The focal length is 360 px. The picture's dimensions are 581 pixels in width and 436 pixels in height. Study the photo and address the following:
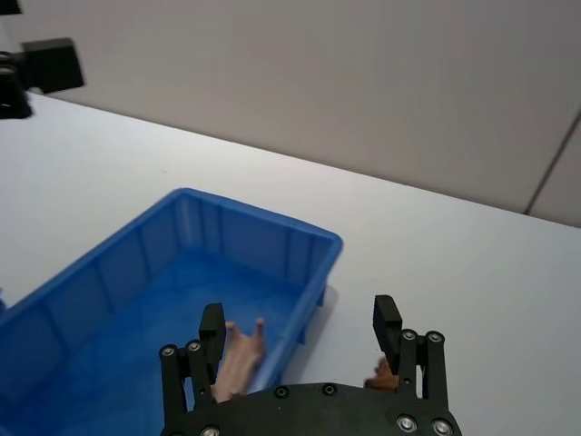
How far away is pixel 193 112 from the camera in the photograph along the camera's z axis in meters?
0.631

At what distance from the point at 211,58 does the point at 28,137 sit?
33.0cm

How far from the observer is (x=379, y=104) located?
501 millimetres

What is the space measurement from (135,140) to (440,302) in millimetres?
525

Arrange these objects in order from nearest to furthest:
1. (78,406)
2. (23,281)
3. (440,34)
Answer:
(78,406)
(23,281)
(440,34)

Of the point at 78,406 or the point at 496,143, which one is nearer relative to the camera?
the point at 78,406

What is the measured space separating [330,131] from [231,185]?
0.175 meters

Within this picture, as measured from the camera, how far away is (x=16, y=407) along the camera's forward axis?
0.812 feet

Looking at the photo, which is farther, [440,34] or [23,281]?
[440,34]

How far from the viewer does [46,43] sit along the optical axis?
14.6cm

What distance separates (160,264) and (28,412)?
0.151 m

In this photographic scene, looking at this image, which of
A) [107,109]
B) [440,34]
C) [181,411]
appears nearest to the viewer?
[181,411]

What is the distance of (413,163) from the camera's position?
1.732 feet

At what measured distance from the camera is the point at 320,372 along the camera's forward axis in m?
0.291

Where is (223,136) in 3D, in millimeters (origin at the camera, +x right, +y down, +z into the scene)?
(-115, -145, 633)

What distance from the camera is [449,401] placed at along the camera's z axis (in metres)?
0.278

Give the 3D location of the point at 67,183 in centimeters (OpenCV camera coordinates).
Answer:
(-30.6, -4.8, 49.1)

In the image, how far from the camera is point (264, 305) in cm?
34.0

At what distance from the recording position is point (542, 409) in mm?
278

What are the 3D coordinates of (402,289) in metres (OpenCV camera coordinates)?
(0.118, 0.074, 0.372)

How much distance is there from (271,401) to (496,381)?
26.9 centimetres

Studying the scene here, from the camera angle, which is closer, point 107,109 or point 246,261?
point 246,261

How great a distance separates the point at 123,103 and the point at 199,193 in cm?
43.3
